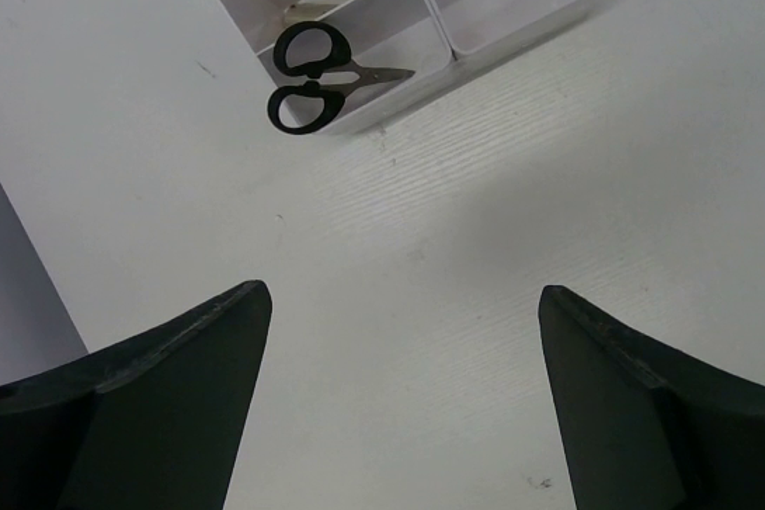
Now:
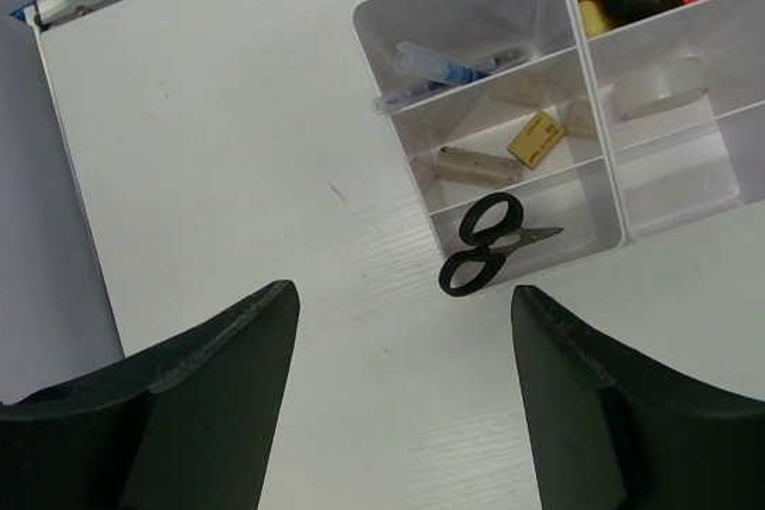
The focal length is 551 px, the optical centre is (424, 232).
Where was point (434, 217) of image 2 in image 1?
[261, 57]
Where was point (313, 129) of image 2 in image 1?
[172, 11]
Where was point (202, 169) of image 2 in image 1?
[76, 69]
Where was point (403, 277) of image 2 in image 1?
[281, 142]
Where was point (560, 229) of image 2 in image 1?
[411, 72]
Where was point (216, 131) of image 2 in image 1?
[81, 28]
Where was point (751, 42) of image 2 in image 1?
out of view
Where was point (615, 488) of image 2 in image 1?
on the gripper
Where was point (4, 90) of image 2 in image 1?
out of view
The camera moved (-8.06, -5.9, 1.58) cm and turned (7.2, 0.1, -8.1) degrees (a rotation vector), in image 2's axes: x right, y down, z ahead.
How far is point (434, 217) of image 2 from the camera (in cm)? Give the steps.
Match in image 1: (261, 57)
Lens distortion: small
Corrected for the turn = (261, 57) rotated by (-7.2, -0.1, 8.1) degrees = (286, 110)
Shift in x = 286 - 434 = -148 px
Pixels from centre = 286 - 424 = -138 px
Depth = (focal length · move right - pixels from centre · move ahead) / shift = (551 · (-8.06) - (-138) · 1.58) / (-148) = (-4441.06 - (-218.04)) / (-148) = -4223.02 / (-148) = 28.5 cm
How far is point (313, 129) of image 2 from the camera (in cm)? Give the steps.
Match in image 1: (172, 11)
Lens distortion: small
Corrected for the turn = (172, 11) rotated by (-7.2, -0.1, 8.1) degrees = (209, 56)
Shift in x = 209 - 313 = -104 px
Pixels from centre = 209 - 424 = -215 px
Depth = (focal length · move right - pixels from centre · move ahead) / shift = (551 · (-8.06) - (-215) · 1.58) / (-104) = (-4441.06 - (-339.7)) / (-104) = -4101.36 / (-104) = 39.4 cm
